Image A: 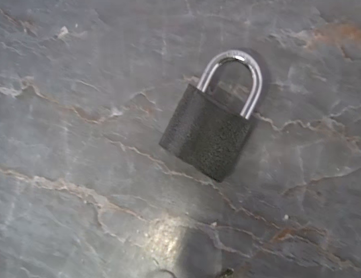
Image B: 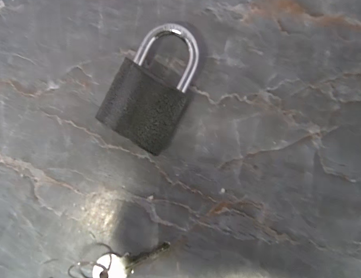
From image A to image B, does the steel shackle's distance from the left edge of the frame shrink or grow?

shrink

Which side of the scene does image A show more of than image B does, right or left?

left

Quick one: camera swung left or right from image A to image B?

right

